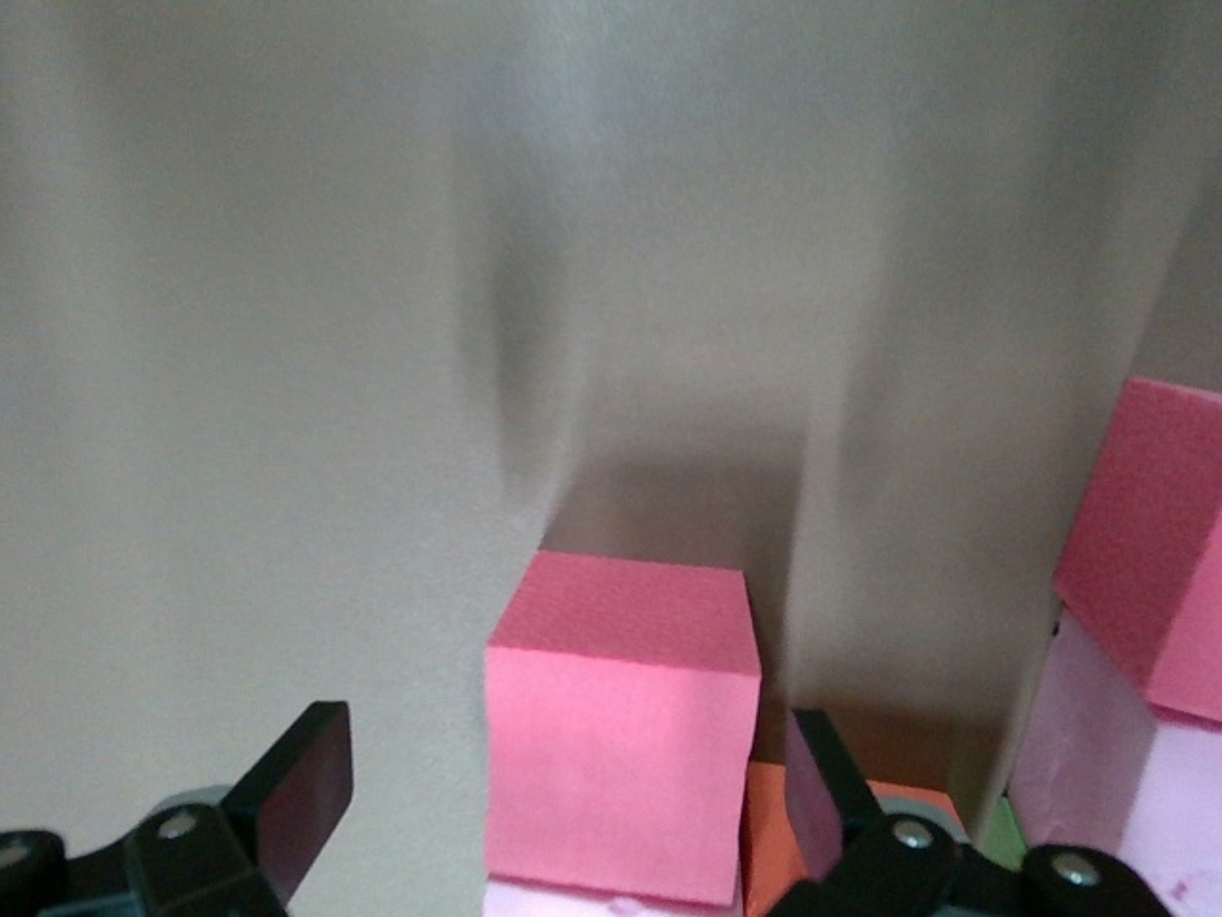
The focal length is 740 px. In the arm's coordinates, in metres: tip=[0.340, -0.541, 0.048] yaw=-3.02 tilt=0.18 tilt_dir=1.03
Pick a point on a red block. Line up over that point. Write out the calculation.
Red block: pixel (619, 738)
Spot straight below the gripper: (570, 746)
Gap right in the picture ≈ 0.012 m
Gap up in the picture ≈ 0.006 m
Picture right, in the arm's axes = (cos(yaw), sin(yaw)) = (cos(-3.02), sin(-3.02)) = (-0.993, -0.121)
Picture up, in the arm's axes = (-sin(yaw), cos(yaw)) = (0.121, -0.993)
Move = gap right × picture right + gap up × picture up = 0.012 × (-0.993, -0.121) + 0.006 × (0.121, -0.993) = (-0.011, -0.007) m
Target = tip + move = (0.340, -0.541) + (-0.011, -0.007) = (0.329, -0.548) m
Length of the move = √((-0.011)² + (-0.007)²) = 0.013 m
Already lined up (within 0.02 m)? 0.013 < 0.02, so yes
